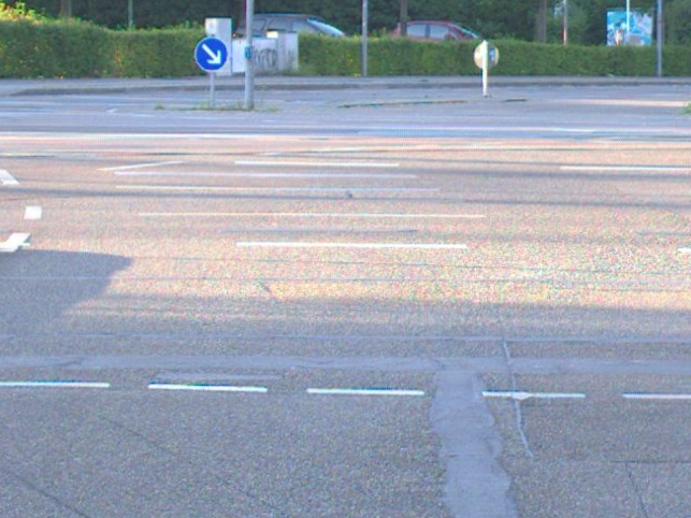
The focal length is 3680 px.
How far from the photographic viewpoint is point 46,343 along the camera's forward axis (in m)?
17.8

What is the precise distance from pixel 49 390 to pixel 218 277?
260 inches

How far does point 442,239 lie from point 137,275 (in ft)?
12.5

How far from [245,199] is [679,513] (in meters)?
17.2

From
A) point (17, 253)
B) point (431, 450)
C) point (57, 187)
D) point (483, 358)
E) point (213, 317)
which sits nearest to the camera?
point (431, 450)

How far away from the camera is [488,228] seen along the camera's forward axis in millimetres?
26636

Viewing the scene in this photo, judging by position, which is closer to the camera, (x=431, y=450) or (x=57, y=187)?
(x=431, y=450)

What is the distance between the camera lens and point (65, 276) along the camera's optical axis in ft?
73.1

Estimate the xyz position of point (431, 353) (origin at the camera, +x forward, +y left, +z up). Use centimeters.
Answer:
(1770, -41, -45)

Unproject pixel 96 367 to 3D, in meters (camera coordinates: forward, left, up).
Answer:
(16.75, 1.12, -0.48)

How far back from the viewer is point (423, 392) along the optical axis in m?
16.1

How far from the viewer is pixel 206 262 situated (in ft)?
76.7

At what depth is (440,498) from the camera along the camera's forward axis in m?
12.7

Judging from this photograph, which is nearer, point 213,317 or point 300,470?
point 300,470

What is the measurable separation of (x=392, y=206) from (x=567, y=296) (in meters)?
7.47

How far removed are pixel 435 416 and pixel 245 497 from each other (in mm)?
2461

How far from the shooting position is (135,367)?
1677cm

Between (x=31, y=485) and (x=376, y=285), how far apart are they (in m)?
9.26

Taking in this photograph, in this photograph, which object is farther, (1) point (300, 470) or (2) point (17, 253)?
(2) point (17, 253)

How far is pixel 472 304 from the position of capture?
811 inches

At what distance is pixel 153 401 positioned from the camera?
15437 mm

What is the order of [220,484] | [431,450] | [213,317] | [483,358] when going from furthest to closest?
[213,317] > [483,358] > [431,450] > [220,484]

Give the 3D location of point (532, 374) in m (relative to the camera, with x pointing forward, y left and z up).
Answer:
(16.72, -0.85, -0.52)
